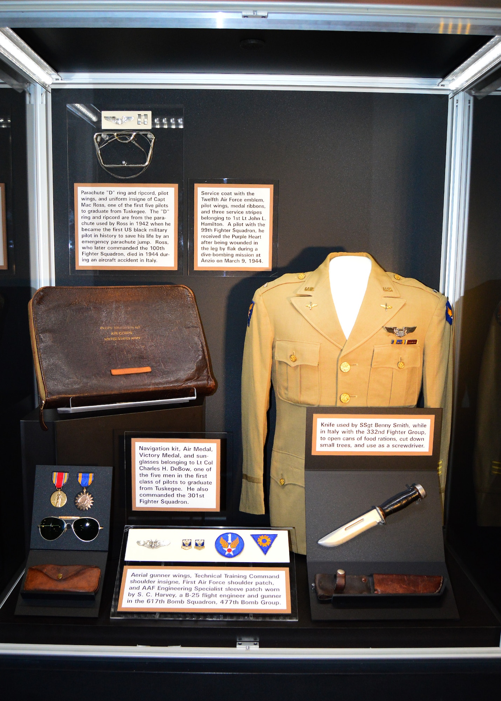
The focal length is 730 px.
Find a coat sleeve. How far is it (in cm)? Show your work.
Position in the image: (255, 403)
Edge pixels: (250, 513), (259, 290)
Size in the image = √((259 − 250)² + (513 − 290)²) = 223 px
Real size ≈ 57.0 cm
Depth = focal length × real size / size in the image = 730 × 57.0 / 223 = 186.6 cm
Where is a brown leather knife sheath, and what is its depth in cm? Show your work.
Position in the image: (375, 584)
Edge pixels: (315, 585), (442, 582)
Size in the image = √((442 − 315)² + (585 − 582)²) = 127 px
Real size ≈ 26.2 cm
Depth = focal length × real size / size in the image = 730 × 26.2 / 127 = 150.6 cm
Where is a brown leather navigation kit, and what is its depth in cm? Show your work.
Position in the image: (117, 345)
Edge pixels: (32, 343), (205, 346)
Size in the image = √((205 − 32)² + (346 − 343)²) = 173 px
Real size ≈ 41.4 cm
Depth = focal length × real size / size in the image = 730 × 41.4 / 173 = 174.7 cm
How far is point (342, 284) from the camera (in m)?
1.782
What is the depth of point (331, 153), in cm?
198.4
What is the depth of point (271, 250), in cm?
200.1
